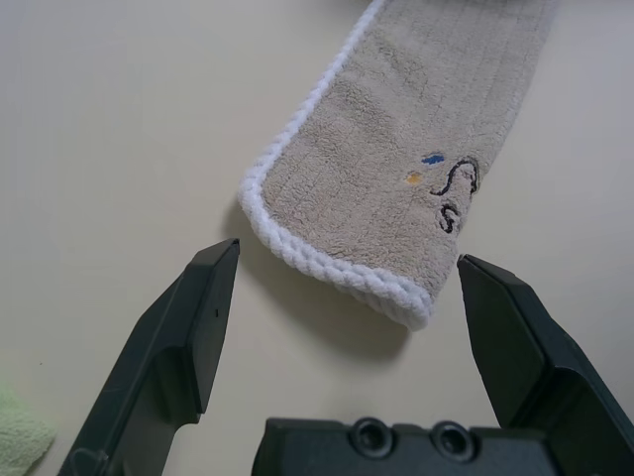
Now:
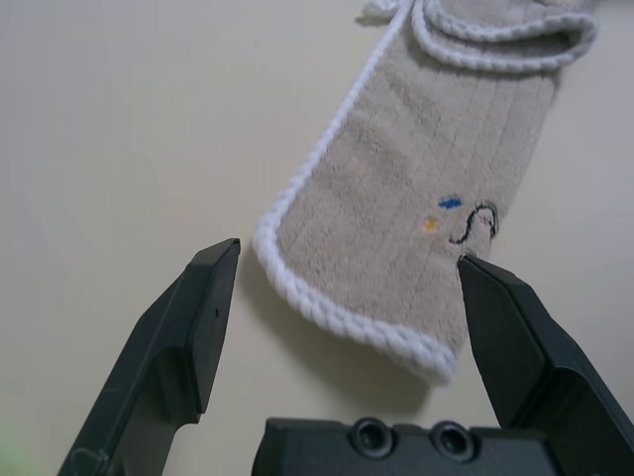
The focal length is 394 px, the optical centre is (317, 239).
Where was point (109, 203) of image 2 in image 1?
[100, 161]
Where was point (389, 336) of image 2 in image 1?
[368, 278]
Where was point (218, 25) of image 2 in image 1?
out of view
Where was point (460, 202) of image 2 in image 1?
[442, 158]
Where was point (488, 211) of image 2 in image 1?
[470, 166]
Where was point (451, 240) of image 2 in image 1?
[432, 192]
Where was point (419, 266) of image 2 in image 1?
[400, 215]
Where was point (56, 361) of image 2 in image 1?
[47, 306]
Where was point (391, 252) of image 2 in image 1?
[374, 203]
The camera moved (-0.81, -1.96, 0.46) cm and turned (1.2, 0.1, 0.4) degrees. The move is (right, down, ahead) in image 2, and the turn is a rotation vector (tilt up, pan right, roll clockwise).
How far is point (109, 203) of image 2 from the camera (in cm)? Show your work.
Match in image 1: (100, 161)
Lens distortion: small
With the camera's turn undone = (100, 161) rotated by (-1.2, -0.1, -0.4) degrees = (99, 171)
Shift in y = 171 − 203 = -32 px
Pixels from centre = 171 − 239 = -68 px
Depth = (focal length × move down − pixels from centre × move ahead) / shift = (394 × (-1.96) − (-68) × 0.46) / (-32) = (-772.24 − (-31.28)) / (-32) = -740.96 / (-32) = 23.2 cm
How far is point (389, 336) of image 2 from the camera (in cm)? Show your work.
Match in image 1: (368, 278)
Lens distortion: small
With the camera's turn undone = (368, 278) rotated by (-1.2, -0.1, -0.4) degrees = (368, 286)
Shift in y = 286 − 336 = -50 px
Pixels from centre = 286 − 239 = 47 px
Depth = (focal length × move down − pixels from centre × move ahead) / shift = (394 × (-1.96) − 47 × 0.46) / (-50) = (-772.24 − 21.62) / (-50) = -793.86 / (-50) = 15.9 cm
